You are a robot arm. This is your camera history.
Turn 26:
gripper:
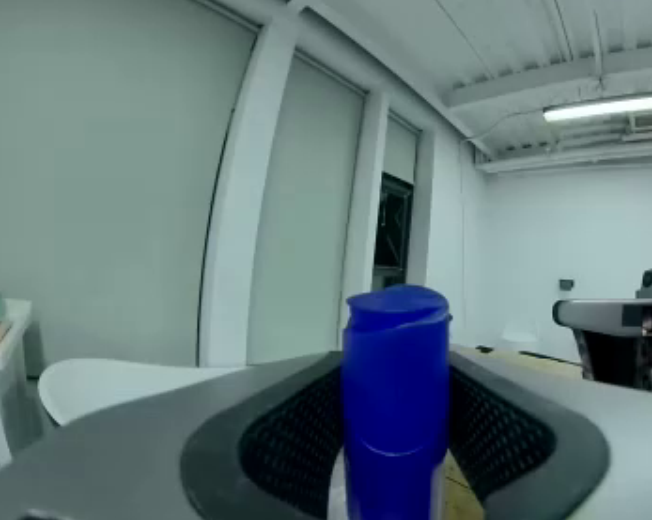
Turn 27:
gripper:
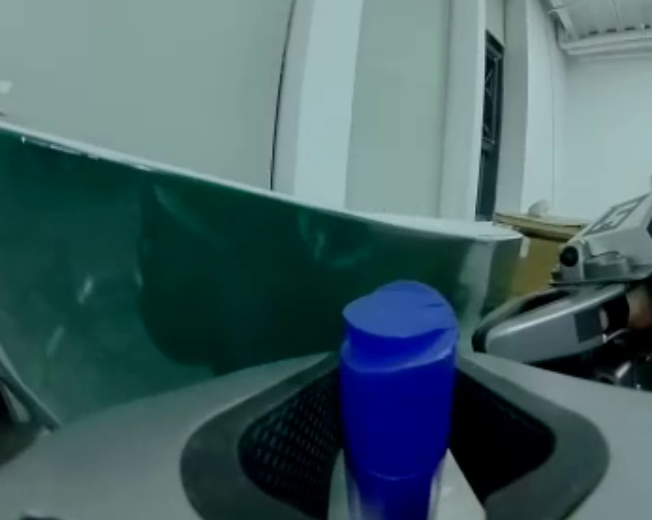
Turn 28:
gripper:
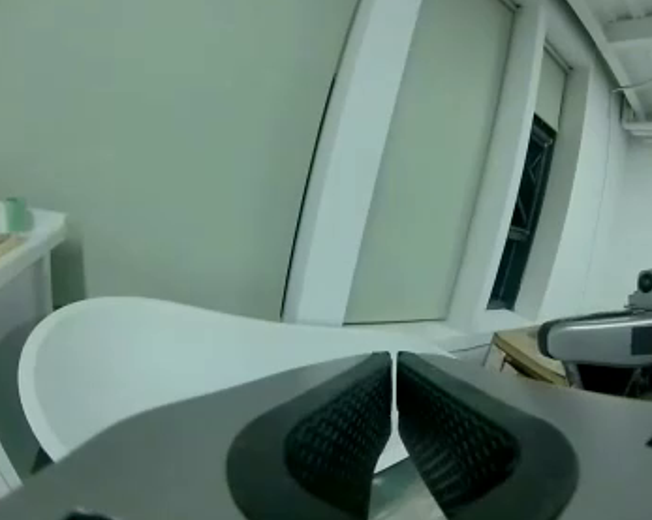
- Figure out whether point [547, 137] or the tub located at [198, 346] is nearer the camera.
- the tub located at [198, 346]
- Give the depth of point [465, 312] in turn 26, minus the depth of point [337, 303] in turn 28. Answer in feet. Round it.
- 6 ft
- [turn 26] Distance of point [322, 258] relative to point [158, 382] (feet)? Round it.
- about 4 ft
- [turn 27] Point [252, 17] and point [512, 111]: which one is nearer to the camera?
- point [252, 17]
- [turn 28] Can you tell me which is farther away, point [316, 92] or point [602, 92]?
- point [602, 92]
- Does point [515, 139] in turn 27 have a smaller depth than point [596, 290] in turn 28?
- yes
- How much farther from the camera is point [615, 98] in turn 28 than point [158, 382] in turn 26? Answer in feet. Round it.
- 1 ft
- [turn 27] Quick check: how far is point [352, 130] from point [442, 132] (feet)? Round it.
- about 2 ft
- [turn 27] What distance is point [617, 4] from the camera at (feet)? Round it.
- about 4 ft
